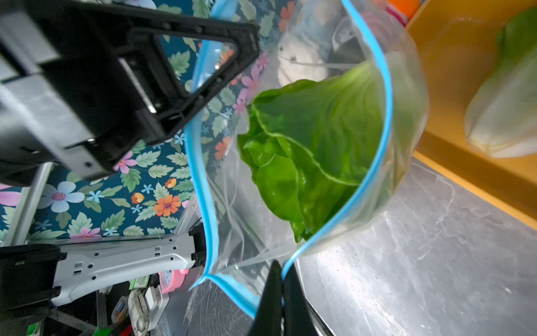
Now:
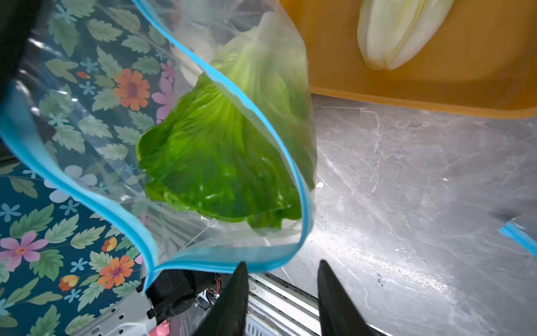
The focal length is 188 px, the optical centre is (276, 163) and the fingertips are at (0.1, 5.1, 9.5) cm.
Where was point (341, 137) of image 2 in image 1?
[406, 193]
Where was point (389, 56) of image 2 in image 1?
[495, 146]
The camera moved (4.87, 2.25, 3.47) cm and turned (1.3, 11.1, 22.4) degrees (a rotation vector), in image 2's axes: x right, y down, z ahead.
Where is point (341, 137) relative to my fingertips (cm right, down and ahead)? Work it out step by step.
Same point in image 1: (406, 193)
Lens distortion: small, but non-square pixels can throw off triangulation
Estimated depth ~ 32.2 cm
Right of the camera ~ 11.1 cm
Down from the camera ~ -4.2 cm
From the fingertips = (right, down, depth) - fingertips = (11.1, -4.2, 32.2) - (0.1, 5.1, 9.5) = (11.0, -9.3, 22.7) cm
Would the fingertips close on that exact spot? no
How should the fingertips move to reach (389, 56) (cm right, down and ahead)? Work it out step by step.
Same point in image 1: (495, 146)
Lens distortion: small, but non-square pixels can throw off triangulation
Estimated depth ~ 23.9 cm
Right of the camera ~ 14.2 cm
Down from the camera ~ -12.7 cm
From the fingertips = (right, down, depth) - fingertips = (14.2, -12.7, 23.9) - (0.1, 5.1, 9.5) = (14.1, -17.8, 14.4) cm
Would the fingertips close on that exact spot? no
